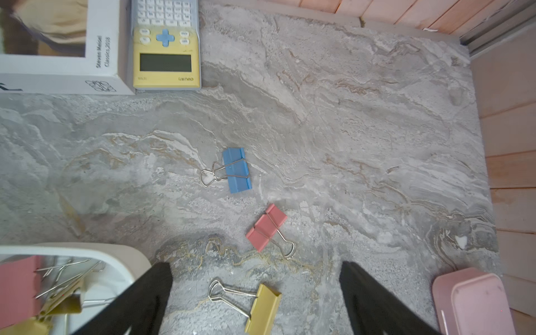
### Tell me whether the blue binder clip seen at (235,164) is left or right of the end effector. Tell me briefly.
Left, judging by the image.

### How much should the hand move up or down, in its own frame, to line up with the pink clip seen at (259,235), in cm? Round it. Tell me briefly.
Shift 8 cm down.

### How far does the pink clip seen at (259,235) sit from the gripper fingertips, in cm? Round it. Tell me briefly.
approx 13 cm

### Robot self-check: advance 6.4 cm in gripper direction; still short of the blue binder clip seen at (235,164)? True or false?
True

